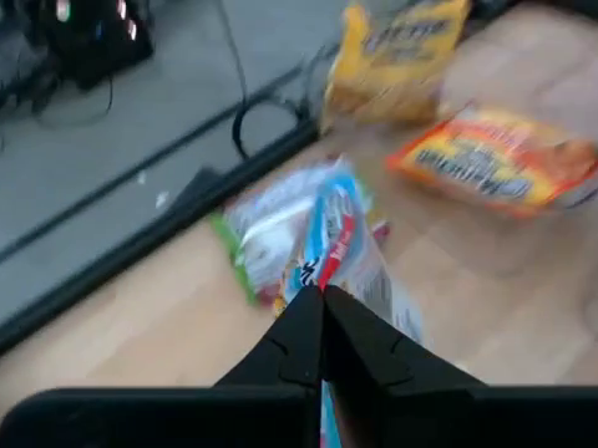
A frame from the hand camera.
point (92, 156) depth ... 70.9 inches
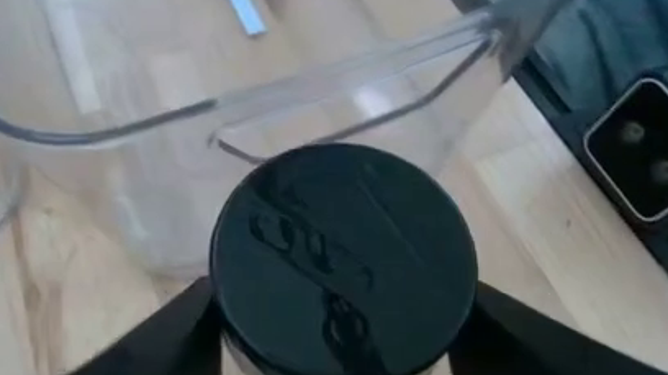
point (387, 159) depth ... 3.7 inches
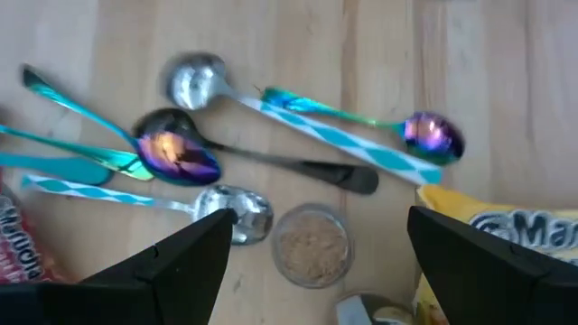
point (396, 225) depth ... 7.1 inches
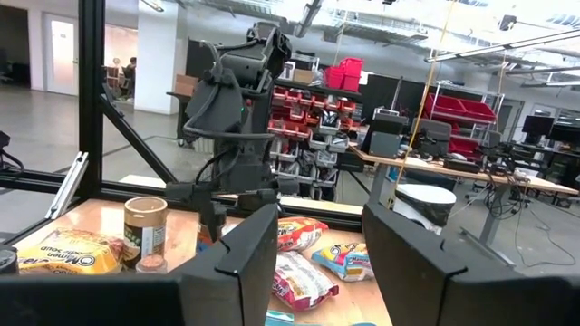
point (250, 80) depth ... 16.2 inches
